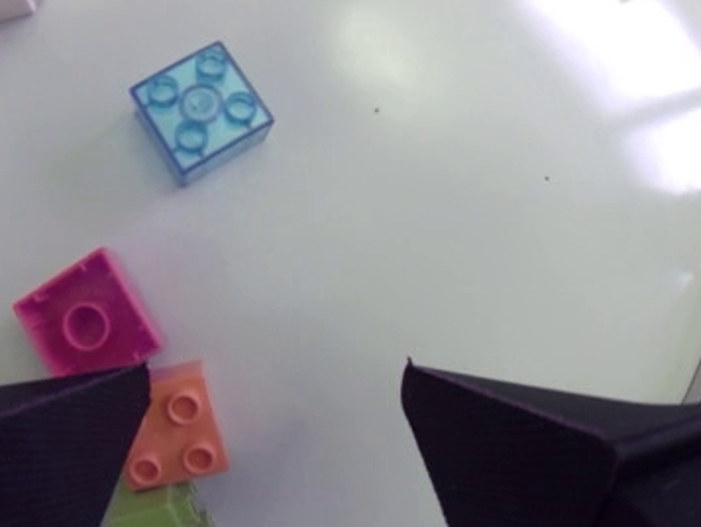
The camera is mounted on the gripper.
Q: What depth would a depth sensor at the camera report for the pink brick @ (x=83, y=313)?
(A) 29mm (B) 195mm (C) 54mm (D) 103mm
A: D
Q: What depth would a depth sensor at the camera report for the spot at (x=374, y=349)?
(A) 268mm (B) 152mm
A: B
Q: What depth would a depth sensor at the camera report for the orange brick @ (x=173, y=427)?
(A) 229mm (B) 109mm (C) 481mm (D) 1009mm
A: B
